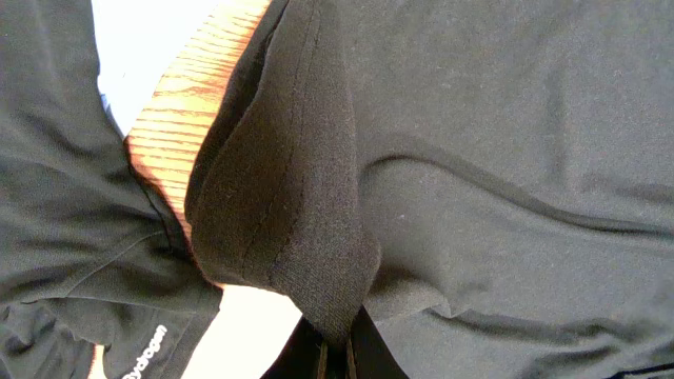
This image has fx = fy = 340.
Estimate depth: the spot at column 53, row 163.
~8.7 in
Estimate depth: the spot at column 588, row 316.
~12.0 in
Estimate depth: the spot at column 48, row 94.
~8.6 in
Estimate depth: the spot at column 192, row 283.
~9.1 in
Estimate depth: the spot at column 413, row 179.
~10.4 in
